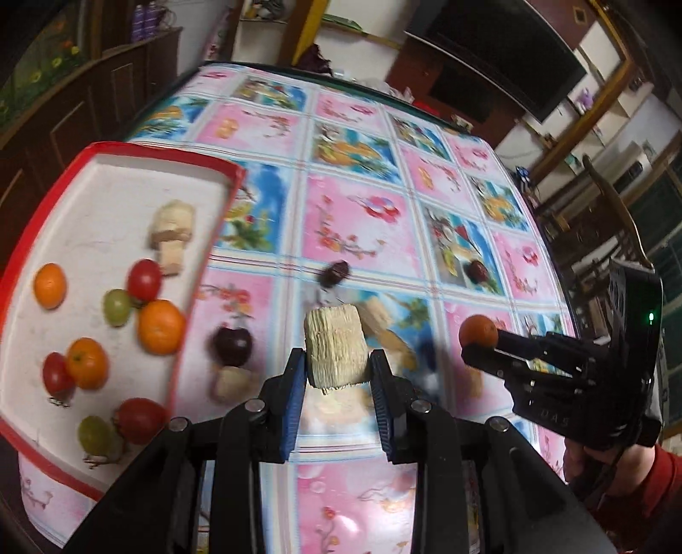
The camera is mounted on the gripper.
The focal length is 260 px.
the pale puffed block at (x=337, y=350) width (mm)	25
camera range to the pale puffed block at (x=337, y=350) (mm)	103
